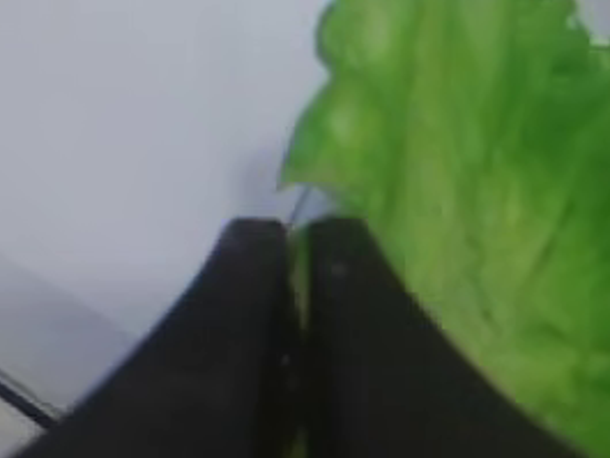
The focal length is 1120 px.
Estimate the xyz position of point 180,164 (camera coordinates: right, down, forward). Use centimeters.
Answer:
(-3.1, -1.6, 28.2)

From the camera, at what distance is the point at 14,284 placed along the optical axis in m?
0.291

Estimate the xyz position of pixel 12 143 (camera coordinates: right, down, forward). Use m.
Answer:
(-0.078, -0.023, 0.300)

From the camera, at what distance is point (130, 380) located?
3.37 inches

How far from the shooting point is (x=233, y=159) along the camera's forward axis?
0.277 m

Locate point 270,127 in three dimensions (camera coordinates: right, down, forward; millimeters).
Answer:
(-9, -25, 276)

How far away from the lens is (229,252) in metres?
0.109

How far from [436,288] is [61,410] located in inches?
5.74

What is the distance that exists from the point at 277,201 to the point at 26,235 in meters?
0.069

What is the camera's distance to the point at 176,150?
28.3 cm

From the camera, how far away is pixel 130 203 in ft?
0.934

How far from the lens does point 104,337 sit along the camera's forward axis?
28.0cm

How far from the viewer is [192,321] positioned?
95mm

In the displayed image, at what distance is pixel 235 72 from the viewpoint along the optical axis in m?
0.282

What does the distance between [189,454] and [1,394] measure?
0.730 feet
